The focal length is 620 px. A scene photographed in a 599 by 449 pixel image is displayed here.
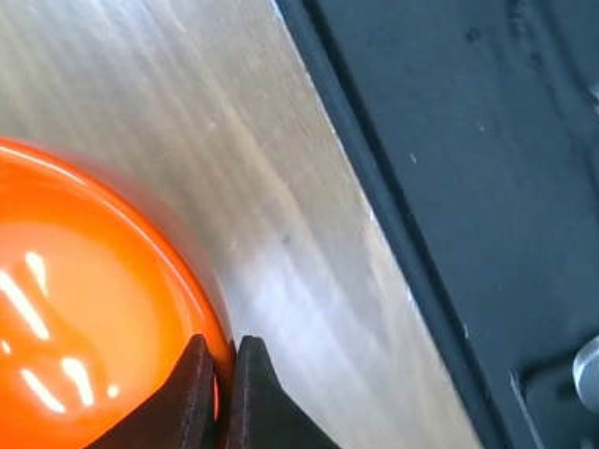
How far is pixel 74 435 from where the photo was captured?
163mm

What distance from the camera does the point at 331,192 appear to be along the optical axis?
0.766 ft

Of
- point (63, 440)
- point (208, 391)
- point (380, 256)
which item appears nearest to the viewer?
point (208, 391)

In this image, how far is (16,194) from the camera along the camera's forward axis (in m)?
0.14

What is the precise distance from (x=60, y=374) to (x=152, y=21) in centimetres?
12.7

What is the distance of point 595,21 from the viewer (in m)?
0.22

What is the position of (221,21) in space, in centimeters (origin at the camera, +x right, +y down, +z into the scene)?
(-2.8, -7.1, 22.0)

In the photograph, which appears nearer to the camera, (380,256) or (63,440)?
(63,440)

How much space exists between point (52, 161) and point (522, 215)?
17.5 cm

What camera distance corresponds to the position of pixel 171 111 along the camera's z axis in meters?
0.23

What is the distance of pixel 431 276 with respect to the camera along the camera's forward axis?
0.789 feet

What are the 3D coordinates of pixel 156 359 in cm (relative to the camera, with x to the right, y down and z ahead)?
(-3.9, 3.7, 16.3)

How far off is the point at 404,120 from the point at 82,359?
0.14 m

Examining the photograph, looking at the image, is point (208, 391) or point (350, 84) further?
point (350, 84)

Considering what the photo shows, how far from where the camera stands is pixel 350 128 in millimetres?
228

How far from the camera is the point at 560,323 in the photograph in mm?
243

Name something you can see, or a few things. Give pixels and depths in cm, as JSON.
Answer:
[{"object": "black base plate", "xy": [568, 123], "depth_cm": 22.4}]

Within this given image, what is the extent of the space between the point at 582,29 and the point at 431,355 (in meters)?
0.13
